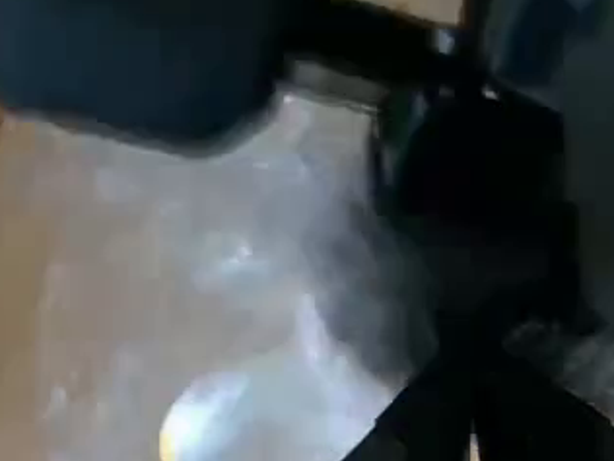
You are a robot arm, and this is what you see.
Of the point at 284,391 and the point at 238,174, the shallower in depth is the point at 284,391.
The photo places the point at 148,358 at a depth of 23.5 cm.
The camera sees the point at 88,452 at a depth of 21.0 cm.
